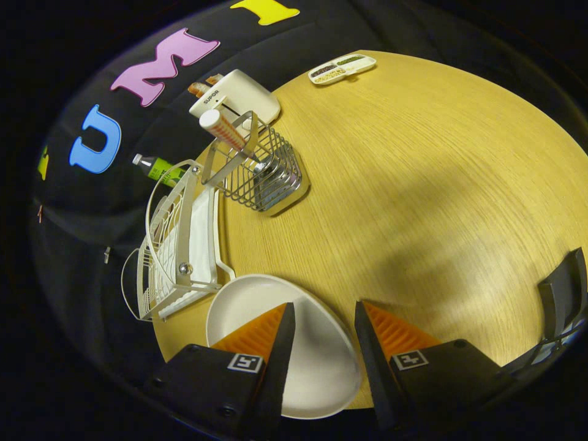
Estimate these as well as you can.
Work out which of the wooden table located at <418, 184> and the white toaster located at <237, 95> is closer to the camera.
wooden table
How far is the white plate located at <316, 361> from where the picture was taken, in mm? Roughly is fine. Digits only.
125
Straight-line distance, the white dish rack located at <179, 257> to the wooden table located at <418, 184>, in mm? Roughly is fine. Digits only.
246
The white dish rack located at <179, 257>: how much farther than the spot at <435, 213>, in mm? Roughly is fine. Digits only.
77
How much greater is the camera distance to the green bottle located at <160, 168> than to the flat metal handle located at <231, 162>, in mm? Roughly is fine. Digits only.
253
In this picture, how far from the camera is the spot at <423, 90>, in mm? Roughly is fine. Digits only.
157
